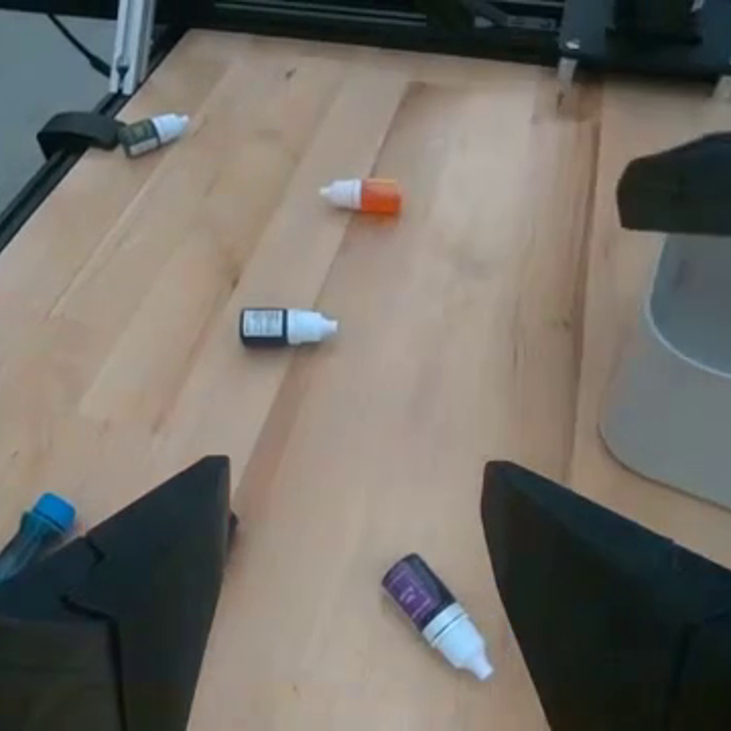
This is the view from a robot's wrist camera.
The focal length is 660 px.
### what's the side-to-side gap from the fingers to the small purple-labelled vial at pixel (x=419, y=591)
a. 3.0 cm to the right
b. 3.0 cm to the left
a

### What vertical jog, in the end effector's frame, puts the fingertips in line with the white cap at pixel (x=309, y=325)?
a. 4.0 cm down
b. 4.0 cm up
a

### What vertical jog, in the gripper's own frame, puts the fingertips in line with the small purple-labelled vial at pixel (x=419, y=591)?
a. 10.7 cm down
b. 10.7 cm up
a

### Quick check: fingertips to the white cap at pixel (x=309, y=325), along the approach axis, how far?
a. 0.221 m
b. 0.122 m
a

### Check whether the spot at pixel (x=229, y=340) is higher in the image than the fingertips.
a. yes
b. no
a

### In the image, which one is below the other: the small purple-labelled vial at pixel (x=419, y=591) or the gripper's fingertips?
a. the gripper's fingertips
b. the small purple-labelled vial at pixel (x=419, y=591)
b

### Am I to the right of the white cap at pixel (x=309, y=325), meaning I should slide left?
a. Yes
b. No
a

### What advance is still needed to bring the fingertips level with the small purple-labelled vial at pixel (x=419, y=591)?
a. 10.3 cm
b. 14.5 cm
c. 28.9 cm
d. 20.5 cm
a

